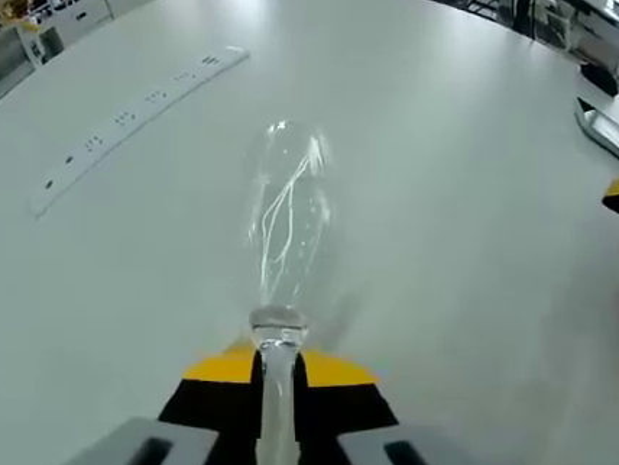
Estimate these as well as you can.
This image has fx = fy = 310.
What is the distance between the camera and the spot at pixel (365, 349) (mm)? The spot at pixel (365, 349) sits 146 millimetres from the camera.
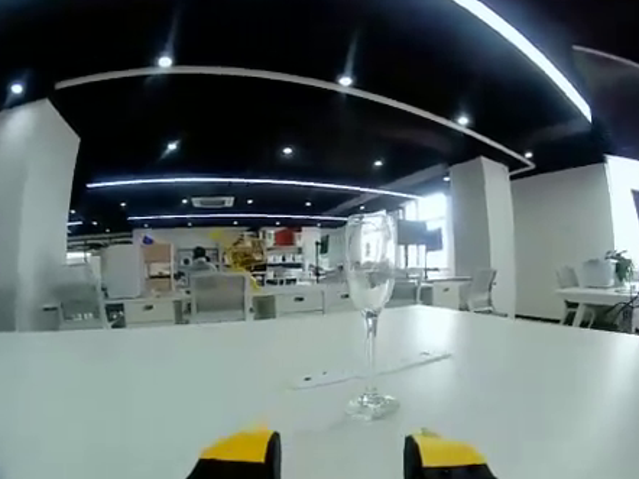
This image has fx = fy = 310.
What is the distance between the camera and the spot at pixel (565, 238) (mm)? The spot at pixel (565, 238) sits 3800 millimetres from the camera.
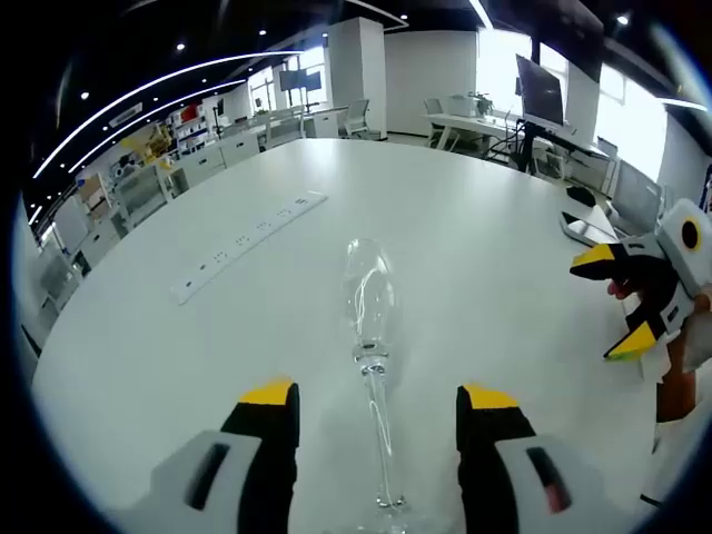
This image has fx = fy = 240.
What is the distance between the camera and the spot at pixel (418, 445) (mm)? The spot at pixel (418, 445) sits 125 millimetres from the camera.
